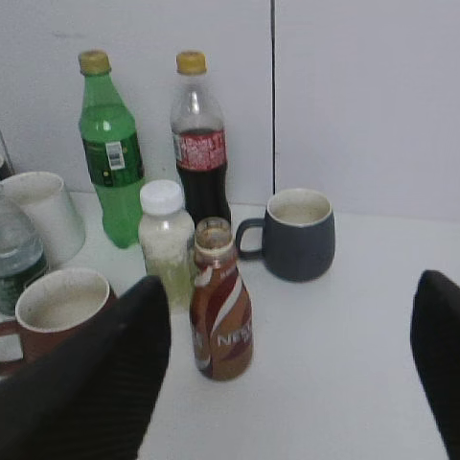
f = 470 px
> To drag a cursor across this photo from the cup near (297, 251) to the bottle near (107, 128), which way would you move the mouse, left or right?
Left.
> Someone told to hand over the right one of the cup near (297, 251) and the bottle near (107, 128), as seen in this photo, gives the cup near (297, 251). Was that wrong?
No.
